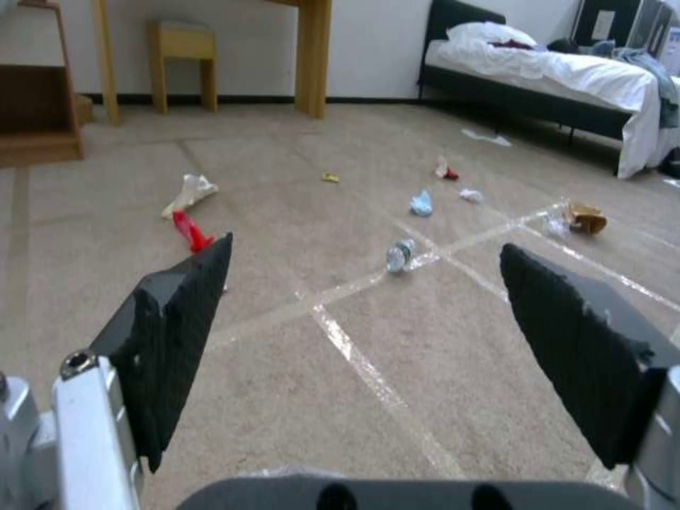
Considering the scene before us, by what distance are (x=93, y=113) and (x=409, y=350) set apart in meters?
1.968

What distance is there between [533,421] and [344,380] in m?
0.392

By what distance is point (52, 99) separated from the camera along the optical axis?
140.9cm

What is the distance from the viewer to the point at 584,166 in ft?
8.520

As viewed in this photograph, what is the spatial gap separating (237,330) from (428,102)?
3617 millimetres

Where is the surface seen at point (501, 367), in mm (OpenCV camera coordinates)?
(379, 200, 822)

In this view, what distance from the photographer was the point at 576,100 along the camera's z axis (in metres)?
2.648

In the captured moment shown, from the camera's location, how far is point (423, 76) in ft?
12.226

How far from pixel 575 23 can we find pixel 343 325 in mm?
6417

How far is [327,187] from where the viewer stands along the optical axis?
1.570m

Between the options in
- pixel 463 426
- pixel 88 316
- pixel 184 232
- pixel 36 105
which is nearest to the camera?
pixel 463 426

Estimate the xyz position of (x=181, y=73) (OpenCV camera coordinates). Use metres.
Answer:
(-1.084, -0.923, 2.338)

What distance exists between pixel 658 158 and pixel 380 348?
306.8 centimetres

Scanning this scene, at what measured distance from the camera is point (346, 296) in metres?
0.954

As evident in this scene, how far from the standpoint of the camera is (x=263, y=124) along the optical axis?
2.266 m

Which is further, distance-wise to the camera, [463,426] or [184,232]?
[184,232]

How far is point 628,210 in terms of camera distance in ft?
6.255

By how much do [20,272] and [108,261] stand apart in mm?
187

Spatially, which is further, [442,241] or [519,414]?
[442,241]

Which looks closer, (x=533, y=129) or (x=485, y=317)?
(x=485, y=317)

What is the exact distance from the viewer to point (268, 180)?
5.041ft

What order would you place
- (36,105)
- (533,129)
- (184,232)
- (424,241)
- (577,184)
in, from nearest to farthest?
(184,232), (424,241), (36,105), (577,184), (533,129)

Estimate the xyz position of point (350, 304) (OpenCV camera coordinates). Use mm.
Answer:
(25, 100, 929)
